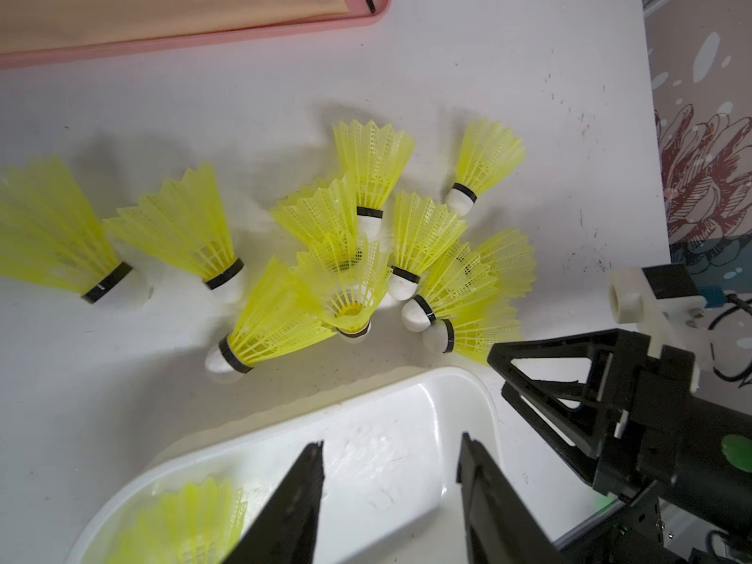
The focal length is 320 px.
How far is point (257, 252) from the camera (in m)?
0.226
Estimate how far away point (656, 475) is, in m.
0.145
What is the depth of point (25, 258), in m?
0.153
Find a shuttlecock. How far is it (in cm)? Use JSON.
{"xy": [492, 153], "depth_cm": 27.9}
